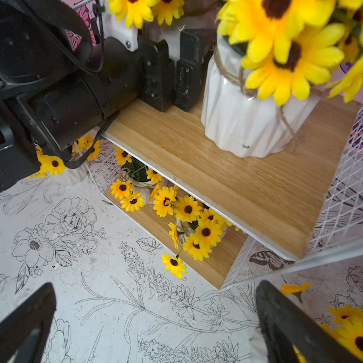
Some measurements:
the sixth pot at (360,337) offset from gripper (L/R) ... Right by 20 centimetres.
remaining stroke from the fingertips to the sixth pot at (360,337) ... 5 centimetres.
